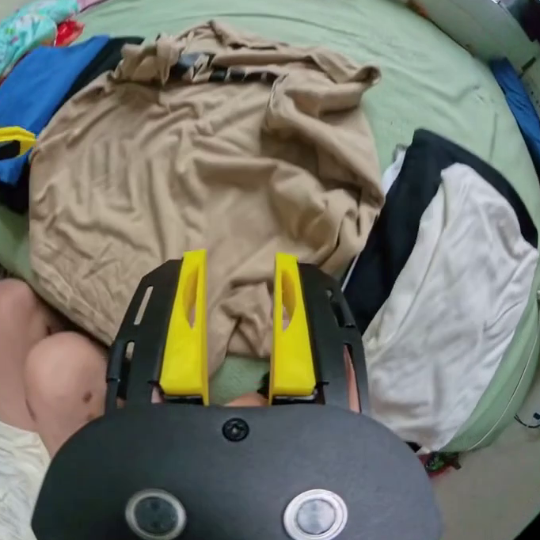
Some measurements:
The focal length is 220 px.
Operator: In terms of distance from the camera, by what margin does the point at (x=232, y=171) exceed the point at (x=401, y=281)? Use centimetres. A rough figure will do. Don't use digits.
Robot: Eight centimetres.
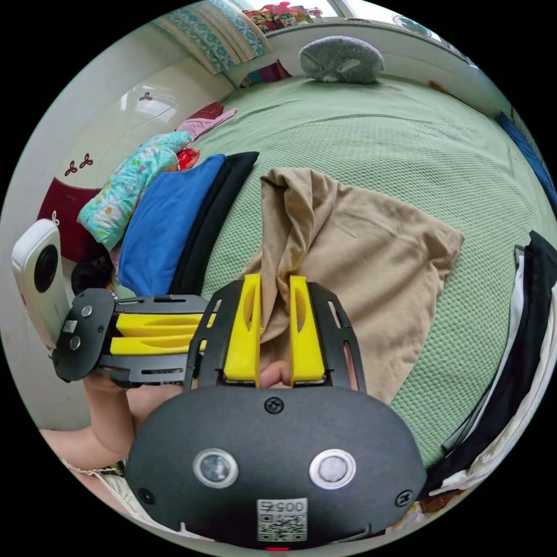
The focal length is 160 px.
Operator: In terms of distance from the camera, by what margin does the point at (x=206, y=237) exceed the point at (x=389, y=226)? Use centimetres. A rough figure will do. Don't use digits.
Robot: Ten centimetres.
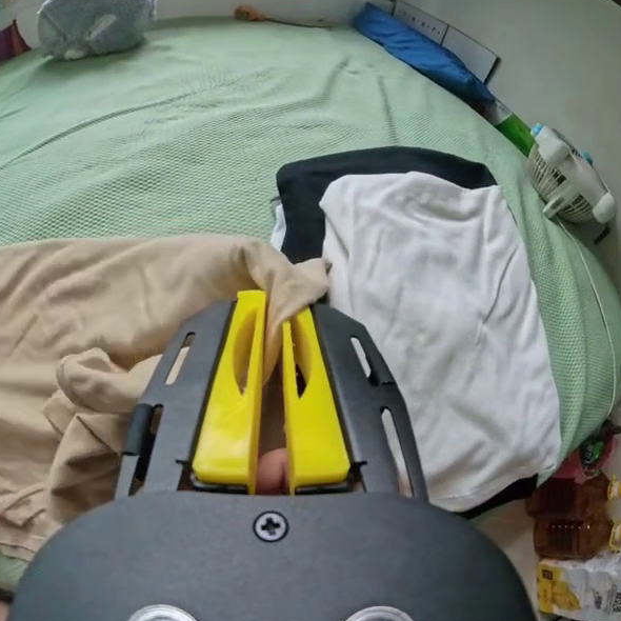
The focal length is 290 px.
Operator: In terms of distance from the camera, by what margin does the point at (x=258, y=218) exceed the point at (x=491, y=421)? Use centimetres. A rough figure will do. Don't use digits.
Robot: Fifteen centimetres.
